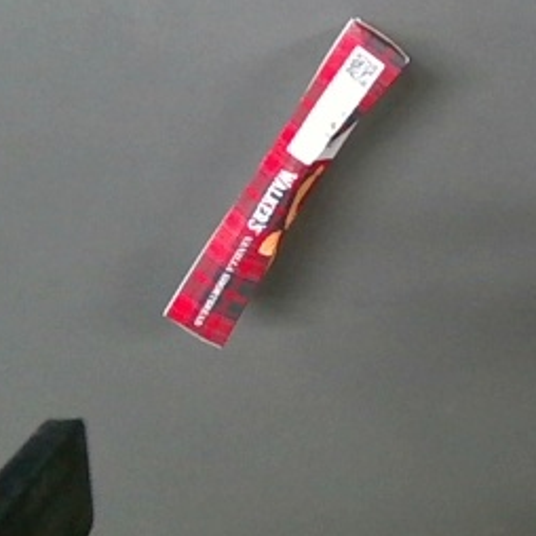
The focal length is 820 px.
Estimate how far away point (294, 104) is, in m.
0.557
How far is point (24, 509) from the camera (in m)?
0.115
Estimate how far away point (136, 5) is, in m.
0.546
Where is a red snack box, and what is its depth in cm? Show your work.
Position in the image: (288, 182)
Edges: (188, 332), (383, 34)
Size in the image = √((383 − 188)² + (332 − 34)²) = 356 px
Actual size ≈ 22.1 cm
Distance = focal length × actual size / size in the image = 820 × 22.1 / 356 = 50.9 cm
